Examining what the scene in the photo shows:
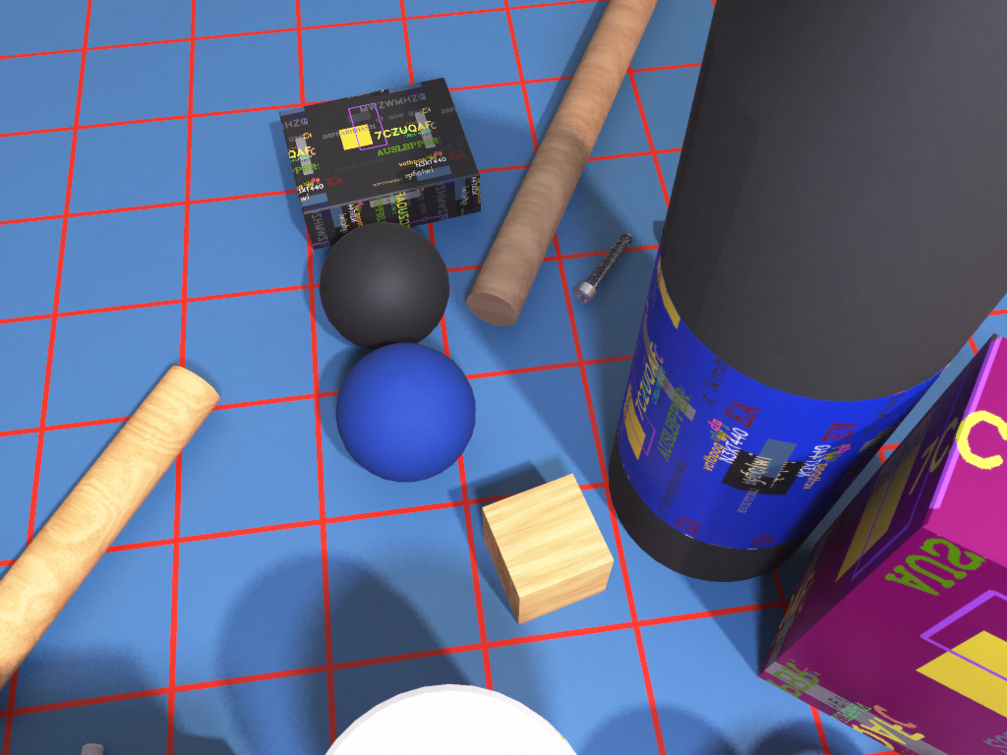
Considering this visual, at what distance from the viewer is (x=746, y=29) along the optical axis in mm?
188

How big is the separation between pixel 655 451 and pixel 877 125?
6.41 inches

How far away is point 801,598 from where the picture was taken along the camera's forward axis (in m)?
0.347

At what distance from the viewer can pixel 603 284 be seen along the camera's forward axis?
1.476 ft

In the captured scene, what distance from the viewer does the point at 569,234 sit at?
46.5cm

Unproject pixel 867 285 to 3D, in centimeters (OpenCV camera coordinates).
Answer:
(7.8, -2.0, 20.0)

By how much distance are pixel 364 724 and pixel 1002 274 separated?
0.175 meters

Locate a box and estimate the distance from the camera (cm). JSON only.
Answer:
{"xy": [381, 160], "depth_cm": 45.1}

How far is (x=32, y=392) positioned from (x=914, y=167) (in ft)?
1.252

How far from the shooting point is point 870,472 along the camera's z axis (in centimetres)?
40.2

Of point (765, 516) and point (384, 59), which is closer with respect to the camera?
point (765, 516)

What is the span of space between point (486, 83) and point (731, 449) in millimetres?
308

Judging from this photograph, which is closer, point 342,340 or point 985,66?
point 985,66

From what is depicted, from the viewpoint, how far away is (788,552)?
36.6 cm

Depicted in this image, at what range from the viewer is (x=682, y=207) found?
235mm

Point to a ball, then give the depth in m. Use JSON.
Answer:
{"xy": [405, 412], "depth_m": 0.356}

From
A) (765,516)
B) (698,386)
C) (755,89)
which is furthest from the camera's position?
(765,516)

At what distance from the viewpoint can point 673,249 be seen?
249 millimetres

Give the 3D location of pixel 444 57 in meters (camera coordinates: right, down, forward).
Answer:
(-0.033, -0.179, 0.526)
